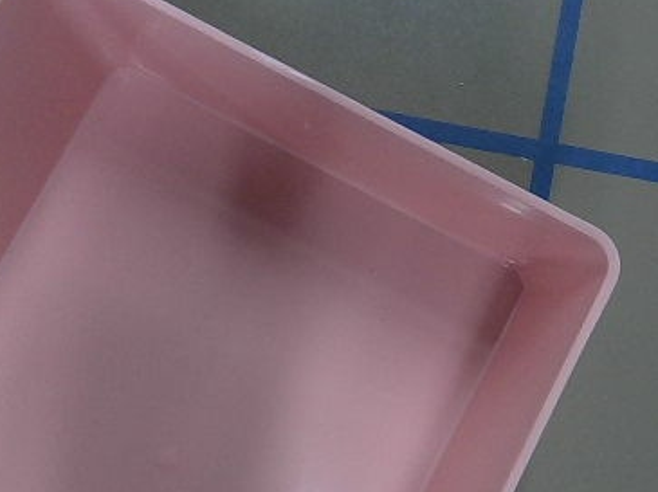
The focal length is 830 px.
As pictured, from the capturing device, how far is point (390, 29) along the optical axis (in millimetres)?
405

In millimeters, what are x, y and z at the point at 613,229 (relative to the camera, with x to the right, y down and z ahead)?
(137, -8, 393)

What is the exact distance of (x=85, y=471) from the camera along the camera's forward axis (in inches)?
14.98

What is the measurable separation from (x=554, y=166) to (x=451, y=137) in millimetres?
52

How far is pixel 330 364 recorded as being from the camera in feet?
1.26

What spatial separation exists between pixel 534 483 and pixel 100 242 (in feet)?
0.75

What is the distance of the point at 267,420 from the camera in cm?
38.2

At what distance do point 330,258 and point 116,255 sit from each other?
9.7 cm

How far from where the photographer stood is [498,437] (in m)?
0.32

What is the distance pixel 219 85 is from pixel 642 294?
0.716 feet

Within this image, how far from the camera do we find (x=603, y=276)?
11.49 inches

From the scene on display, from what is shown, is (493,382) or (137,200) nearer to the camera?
(493,382)

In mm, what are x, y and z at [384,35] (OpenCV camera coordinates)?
(27, -102, 404)

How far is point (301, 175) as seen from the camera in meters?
0.39

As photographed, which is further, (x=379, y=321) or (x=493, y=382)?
(x=379, y=321)

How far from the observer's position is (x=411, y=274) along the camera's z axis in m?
0.39

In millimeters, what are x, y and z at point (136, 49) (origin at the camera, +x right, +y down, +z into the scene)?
(-83, -85, 369)

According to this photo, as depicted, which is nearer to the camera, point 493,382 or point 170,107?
point 493,382

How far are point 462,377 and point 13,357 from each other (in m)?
0.20

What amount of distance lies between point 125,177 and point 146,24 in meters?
0.09

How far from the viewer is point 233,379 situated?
383 millimetres
